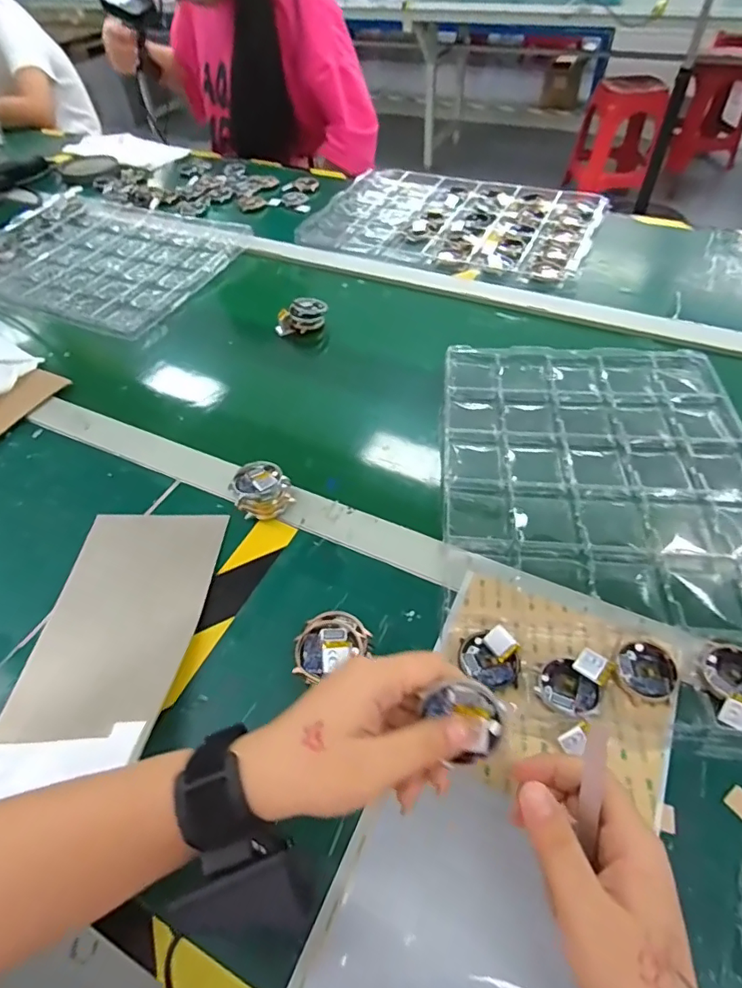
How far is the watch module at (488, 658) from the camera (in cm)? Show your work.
Edge pixels: (494, 626), (494, 692)
True size ≈ 4.9 cm
Apparent size = 692 - 626 = 66 px
Focal length ≈ 530 px
Depth = focal length × true size / apparent size = 530 × 4.9 / 66 = 39.3 cm
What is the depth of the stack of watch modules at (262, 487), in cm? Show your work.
Edge pixels: (230, 490), (291, 490)
True size ≈ 5.7 cm
Apparent size = 291 - 230 = 61 px
Depth = focal length × true size / apparent size = 530 × 5.7 / 61 = 49.5 cm
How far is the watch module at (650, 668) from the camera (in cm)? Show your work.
Edge pixels: (616, 671), (677, 671)
True size ≈ 4.4 cm
Apparent size = 677 - 616 = 61 px
Depth = focal length × true size / apparent size = 530 × 4.4 / 61 = 38.2 cm
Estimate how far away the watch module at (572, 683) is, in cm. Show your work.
Edge pixels: (587, 648), (562, 712)
True size ≈ 5.0 cm
Apparent size = √((587 - 562)² + (712 - 648)²) = 69 px
Depth = focal length × true size / apparent size = 530 × 5.0 / 69 = 38.4 cm
